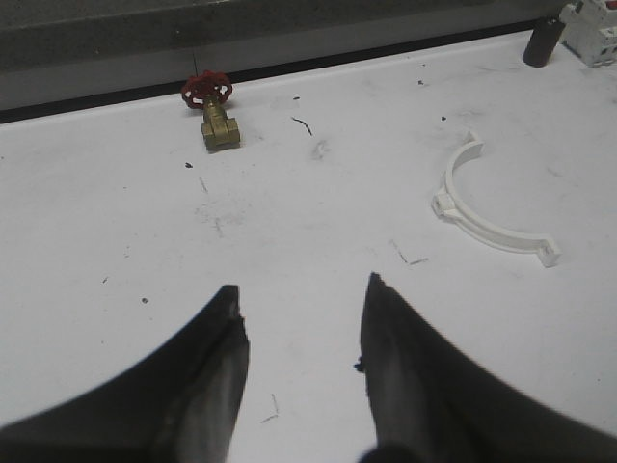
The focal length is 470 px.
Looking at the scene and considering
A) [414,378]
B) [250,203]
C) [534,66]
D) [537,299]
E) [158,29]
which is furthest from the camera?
[534,66]

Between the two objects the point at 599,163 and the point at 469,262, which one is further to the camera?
the point at 599,163

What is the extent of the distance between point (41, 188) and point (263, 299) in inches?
9.05

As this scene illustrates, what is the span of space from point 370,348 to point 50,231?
0.365m

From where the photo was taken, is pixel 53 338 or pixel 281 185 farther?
pixel 281 185

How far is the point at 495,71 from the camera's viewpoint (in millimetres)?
563

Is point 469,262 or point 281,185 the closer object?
point 469,262

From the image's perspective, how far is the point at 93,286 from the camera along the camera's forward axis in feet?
1.199

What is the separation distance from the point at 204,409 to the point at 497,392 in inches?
1.91

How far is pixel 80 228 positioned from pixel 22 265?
0.050 metres

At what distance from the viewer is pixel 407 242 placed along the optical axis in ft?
1.318

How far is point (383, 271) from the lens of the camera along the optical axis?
15.07 inches

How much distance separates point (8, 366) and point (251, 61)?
0.368 metres

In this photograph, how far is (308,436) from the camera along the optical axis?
0.997 ft

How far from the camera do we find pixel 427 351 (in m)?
0.088

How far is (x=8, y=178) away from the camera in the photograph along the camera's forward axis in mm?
431

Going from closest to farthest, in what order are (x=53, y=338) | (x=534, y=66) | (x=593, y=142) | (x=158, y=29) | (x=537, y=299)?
(x=53, y=338) → (x=537, y=299) → (x=158, y=29) → (x=593, y=142) → (x=534, y=66)

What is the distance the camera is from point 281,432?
30.5 centimetres

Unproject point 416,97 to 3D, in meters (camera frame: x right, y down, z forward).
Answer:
(0.120, -0.125, 0.527)

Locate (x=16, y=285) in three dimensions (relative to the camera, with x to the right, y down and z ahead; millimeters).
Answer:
(-223, 58, 364)

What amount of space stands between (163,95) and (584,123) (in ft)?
1.486

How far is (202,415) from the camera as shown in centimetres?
8.1

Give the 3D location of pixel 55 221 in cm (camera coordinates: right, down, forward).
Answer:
(-21.5, 1.0, 40.3)
